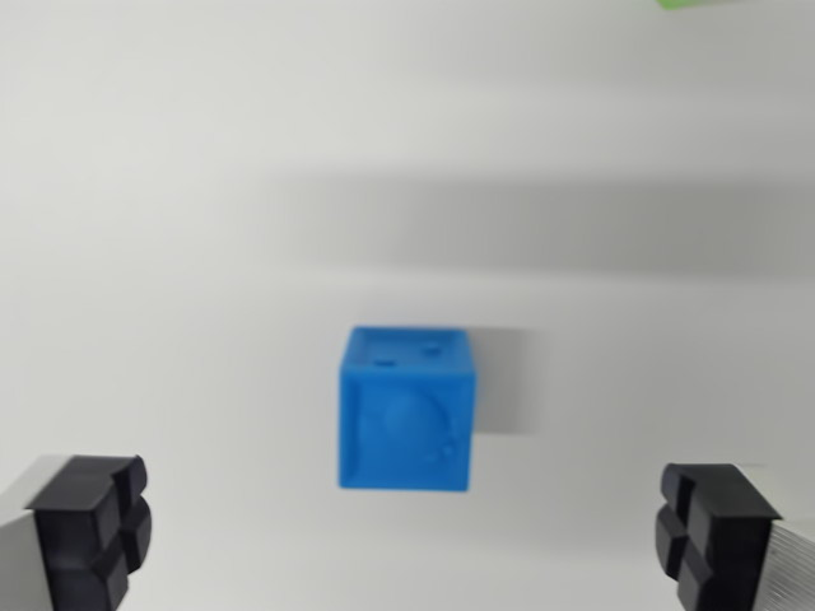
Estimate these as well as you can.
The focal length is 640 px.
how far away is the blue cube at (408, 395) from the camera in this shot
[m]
0.250 metres

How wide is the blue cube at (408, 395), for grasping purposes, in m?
0.052 metres

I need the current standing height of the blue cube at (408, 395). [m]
0.053 metres

